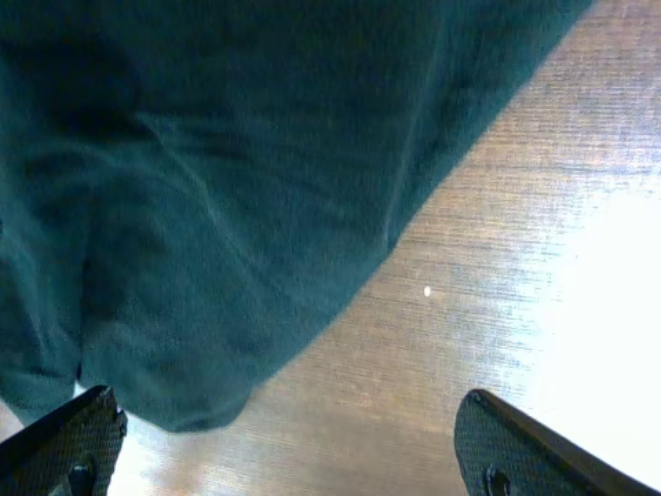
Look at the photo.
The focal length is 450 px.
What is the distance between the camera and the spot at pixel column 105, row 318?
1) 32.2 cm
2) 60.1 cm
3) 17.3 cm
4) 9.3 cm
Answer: 3
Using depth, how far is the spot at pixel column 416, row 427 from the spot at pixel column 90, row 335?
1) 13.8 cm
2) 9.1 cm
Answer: 1
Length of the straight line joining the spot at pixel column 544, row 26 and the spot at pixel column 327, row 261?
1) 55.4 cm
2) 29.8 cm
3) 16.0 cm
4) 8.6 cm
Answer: 4
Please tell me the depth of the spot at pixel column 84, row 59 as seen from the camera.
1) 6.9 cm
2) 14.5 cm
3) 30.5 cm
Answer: 2
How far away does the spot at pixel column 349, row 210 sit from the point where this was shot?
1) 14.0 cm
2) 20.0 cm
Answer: 1
